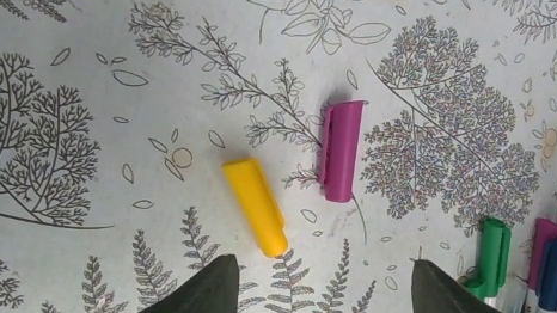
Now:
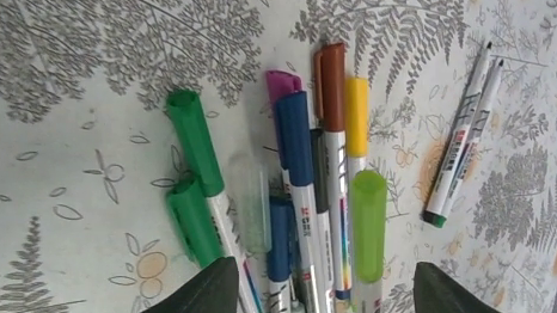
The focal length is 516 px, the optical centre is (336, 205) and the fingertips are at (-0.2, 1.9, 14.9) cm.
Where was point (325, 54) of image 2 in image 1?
out of view
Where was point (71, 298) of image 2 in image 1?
out of view
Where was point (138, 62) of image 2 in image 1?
[461, 194]
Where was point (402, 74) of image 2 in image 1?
out of view
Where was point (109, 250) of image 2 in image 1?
out of view
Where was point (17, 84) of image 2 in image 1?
[398, 193]
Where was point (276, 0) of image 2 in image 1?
[552, 169]
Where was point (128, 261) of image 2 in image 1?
out of view
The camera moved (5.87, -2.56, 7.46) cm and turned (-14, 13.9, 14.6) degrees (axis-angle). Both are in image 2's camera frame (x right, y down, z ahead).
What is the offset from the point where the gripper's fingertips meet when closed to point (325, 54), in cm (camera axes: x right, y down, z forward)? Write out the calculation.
Match in image 1: out of view, so can't triangulate
Estimated depth ≈ 23.8 cm
Right of the camera = (x - centre x) · depth / focal length = (325 - 336) · 23.8 / 516 = -0.5 cm
Down from the camera = (y - centre y) · depth / focal length = (54 - 205) · 23.8 / 516 = -7.0 cm
From the fingertips = (right, down, depth) - fingertips = (-0.5, -7.0, 23.8) - (-0.2, 1.9, 14.9) = (-0.3, -8.9, 8.9) cm
Between the fingers? no
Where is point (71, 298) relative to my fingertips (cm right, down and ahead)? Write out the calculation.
Match in image 1: out of view, so can't triangulate
Estimated depth ≈ 18.2 cm
Right of the camera = (x - centre x) · depth / focal length = (71 - 336) · 18.2 / 516 = -9.3 cm
Down from the camera = (y - centre y) · depth / focal length = (298 - 205) · 18.2 / 516 = 3.3 cm
From the fingertips = (right, down, depth) - fingertips = (-9.3, 3.3, 18.2) - (-0.2, 1.9, 14.9) = (-9.1, 1.4, 3.3) cm
Between the fingers? no
